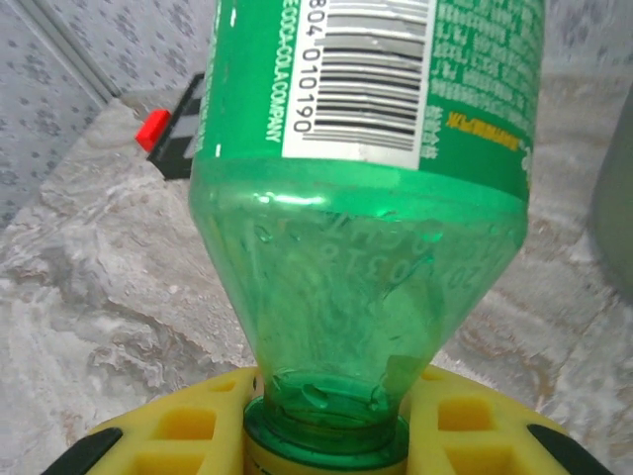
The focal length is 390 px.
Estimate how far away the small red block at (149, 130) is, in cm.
59.9
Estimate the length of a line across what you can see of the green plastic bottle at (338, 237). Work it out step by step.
True span ≈ 5.7 cm
Endpoints: (202, 237), (524, 237)
Apparent span = 524 - 202 = 322 px
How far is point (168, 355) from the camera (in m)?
0.375
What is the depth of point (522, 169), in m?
0.067
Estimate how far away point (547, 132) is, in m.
0.396
